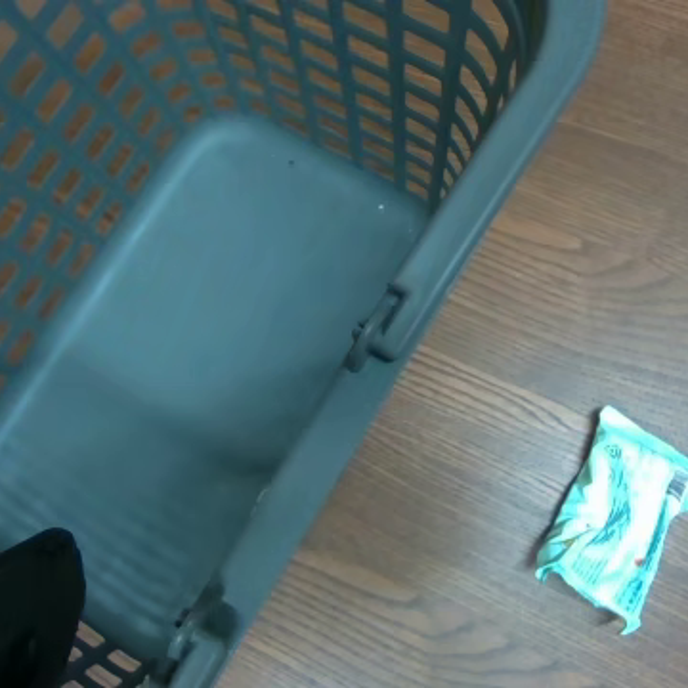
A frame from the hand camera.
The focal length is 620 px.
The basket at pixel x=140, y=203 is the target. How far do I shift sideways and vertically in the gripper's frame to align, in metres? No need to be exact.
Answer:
left by 0.19 metres; down by 0.04 metres
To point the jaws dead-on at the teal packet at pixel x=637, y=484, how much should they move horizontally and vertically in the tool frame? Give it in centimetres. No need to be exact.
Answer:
right by 16 centimetres; down by 19 centimetres
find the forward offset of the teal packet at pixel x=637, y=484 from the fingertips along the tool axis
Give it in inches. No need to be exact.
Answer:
10 inches
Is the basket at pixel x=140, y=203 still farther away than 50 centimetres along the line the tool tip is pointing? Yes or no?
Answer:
no
